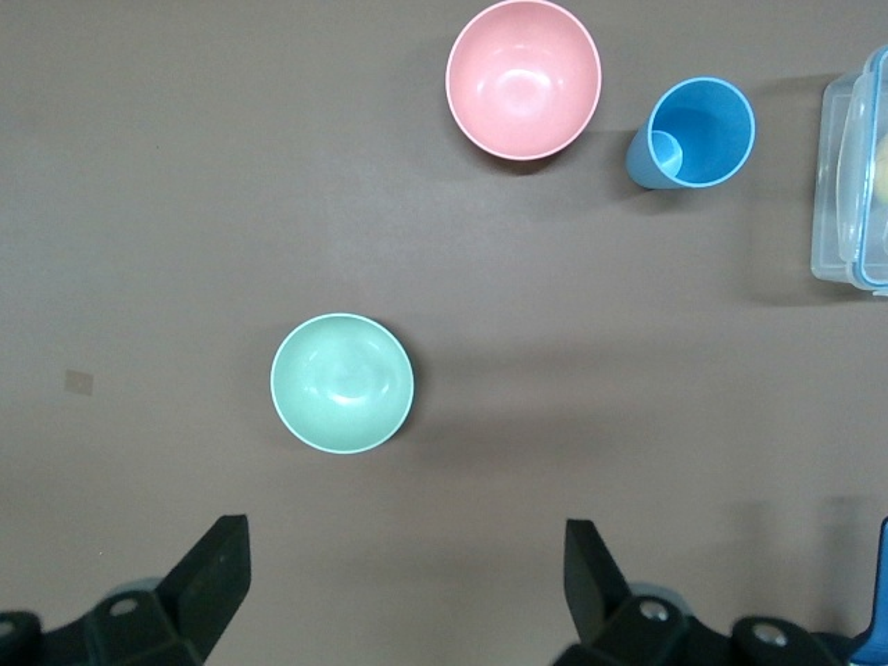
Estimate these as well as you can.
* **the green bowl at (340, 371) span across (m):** 0.139
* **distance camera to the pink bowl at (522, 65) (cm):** 50.0
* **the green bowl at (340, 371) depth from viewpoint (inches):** 21.8
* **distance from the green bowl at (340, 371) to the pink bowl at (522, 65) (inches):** 13.6
